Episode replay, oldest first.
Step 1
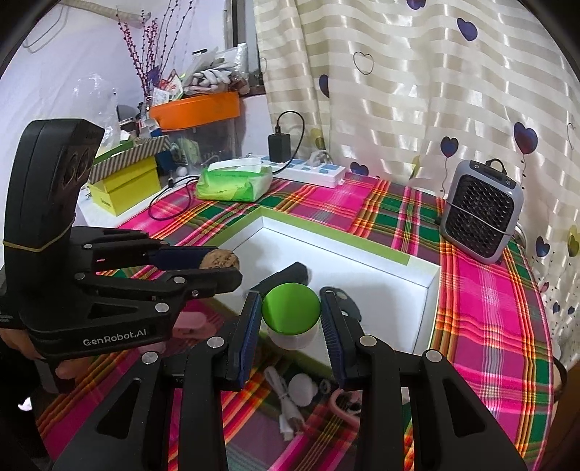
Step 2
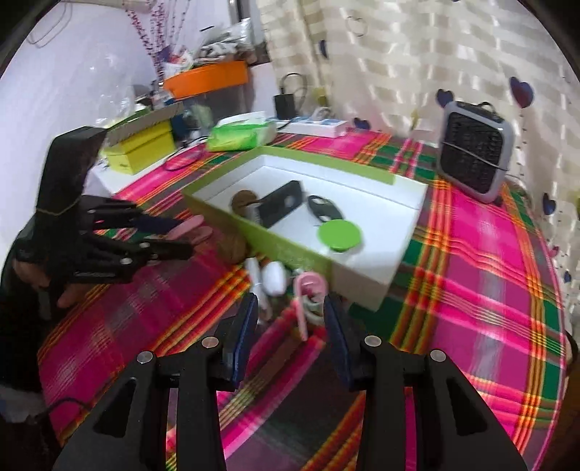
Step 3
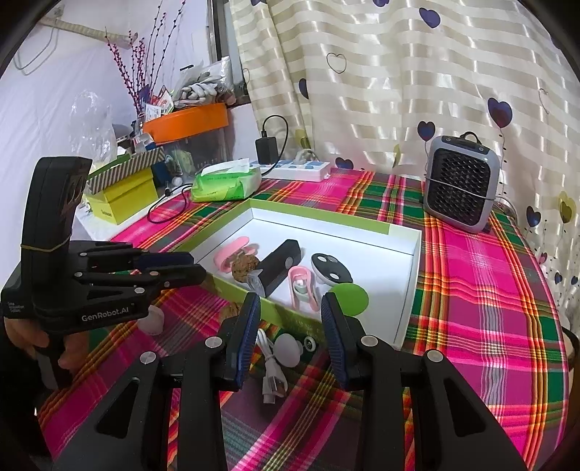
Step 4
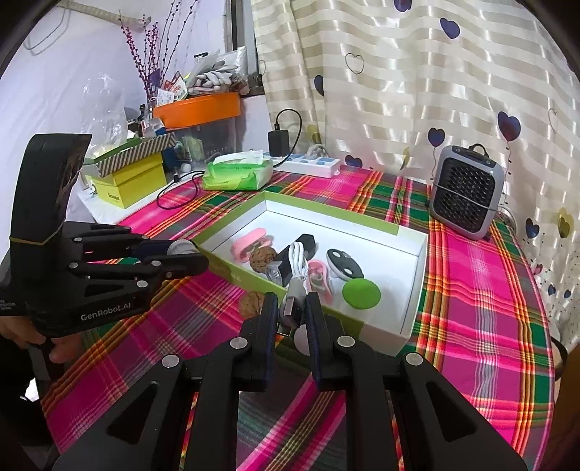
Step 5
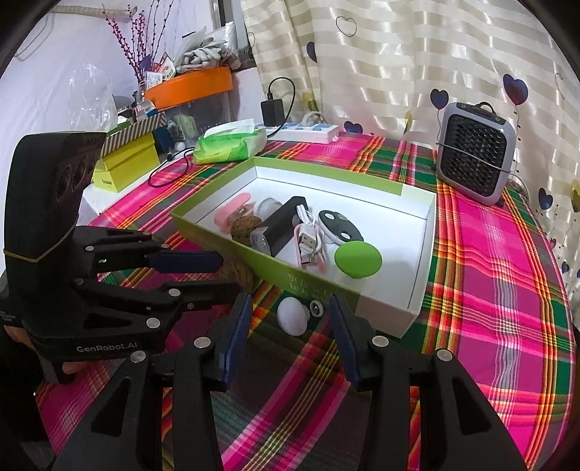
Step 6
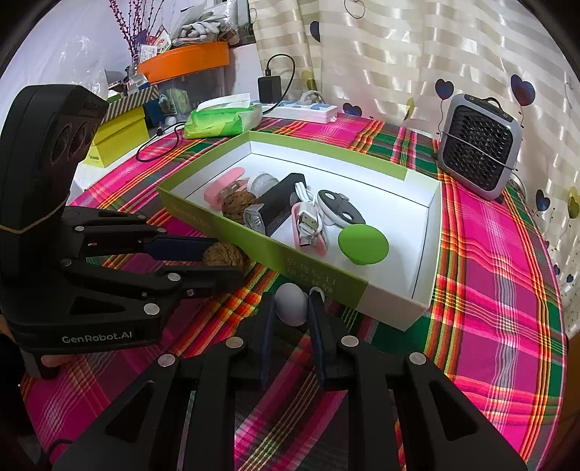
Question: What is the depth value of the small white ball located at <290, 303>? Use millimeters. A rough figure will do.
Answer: 120 millimeters.

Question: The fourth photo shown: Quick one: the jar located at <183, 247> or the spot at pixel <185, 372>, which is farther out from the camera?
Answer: The jar located at <183, 247> is deeper.

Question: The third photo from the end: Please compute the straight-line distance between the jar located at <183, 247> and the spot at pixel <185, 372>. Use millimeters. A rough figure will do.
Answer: I'd say 125 millimeters.

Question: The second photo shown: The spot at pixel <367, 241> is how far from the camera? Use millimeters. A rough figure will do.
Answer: Maybe 200 millimeters.

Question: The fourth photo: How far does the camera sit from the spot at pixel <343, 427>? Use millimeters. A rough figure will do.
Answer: About 114 millimeters from the camera.

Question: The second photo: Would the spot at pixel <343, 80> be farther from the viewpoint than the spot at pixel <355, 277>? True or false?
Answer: True

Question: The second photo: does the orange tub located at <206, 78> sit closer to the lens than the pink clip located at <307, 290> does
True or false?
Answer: False

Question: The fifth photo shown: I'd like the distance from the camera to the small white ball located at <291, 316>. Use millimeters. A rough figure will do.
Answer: Approximately 134 millimeters.

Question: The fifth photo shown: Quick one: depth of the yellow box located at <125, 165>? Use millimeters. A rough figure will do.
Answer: About 398 millimeters.

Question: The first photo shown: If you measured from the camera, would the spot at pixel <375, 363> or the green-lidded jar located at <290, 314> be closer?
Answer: The spot at pixel <375, 363> is closer.

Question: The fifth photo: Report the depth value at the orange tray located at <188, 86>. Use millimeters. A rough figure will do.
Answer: Approximately 416 millimeters.

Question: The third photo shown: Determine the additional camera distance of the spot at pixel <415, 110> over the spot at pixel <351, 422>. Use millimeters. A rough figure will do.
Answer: It's 231 millimeters deeper.

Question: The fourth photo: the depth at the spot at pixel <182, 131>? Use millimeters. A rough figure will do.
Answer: Depth: 530 millimeters.

